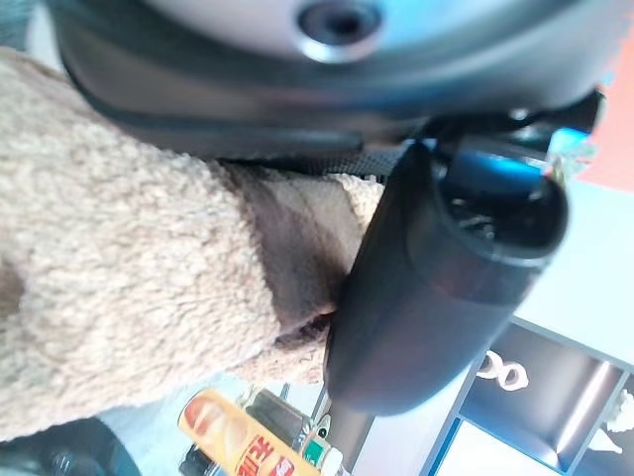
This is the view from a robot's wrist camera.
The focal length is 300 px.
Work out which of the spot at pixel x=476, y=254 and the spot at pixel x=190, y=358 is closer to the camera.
The spot at pixel x=476, y=254.
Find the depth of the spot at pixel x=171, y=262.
6.6 centimeters.
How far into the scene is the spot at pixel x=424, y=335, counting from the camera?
6.4 centimeters.
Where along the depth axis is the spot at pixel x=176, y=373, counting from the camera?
7.1 centimeters.
